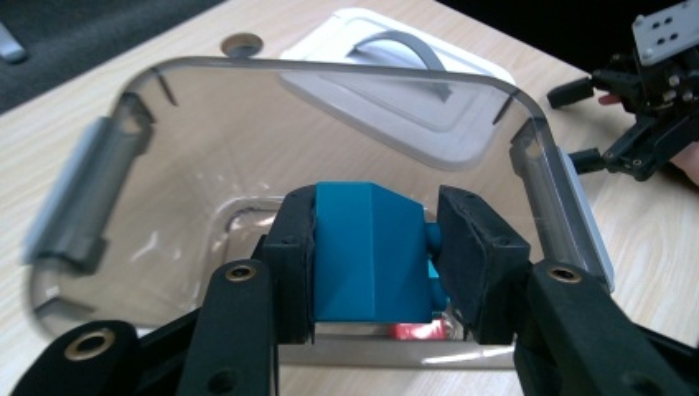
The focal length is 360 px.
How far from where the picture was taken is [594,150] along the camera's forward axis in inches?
12.26

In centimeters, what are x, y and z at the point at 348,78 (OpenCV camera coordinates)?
(0.0, -7.3, 21.7)

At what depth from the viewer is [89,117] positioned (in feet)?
1.152

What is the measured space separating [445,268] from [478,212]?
0.018 m

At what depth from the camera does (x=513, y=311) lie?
7.7 cm

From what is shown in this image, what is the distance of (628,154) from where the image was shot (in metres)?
0.296

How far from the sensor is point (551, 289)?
0.065 meters

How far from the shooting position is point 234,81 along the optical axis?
220mm

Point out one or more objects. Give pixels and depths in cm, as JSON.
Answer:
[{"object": "blue block", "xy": [371, 251], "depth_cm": 9.0}]

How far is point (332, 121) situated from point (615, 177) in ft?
0.961

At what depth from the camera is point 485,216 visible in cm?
8.7

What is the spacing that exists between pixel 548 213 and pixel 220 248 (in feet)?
0.762

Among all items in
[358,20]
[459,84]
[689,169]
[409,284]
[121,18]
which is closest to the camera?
[409,284]

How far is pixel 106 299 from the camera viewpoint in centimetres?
16.7

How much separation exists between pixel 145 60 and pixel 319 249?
1.364 ft

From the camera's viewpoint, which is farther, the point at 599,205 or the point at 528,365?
the point at 599,205

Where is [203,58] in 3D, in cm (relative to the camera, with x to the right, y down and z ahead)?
(-8.8, -8.4, 21.4)

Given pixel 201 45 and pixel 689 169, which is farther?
pixel 201 45
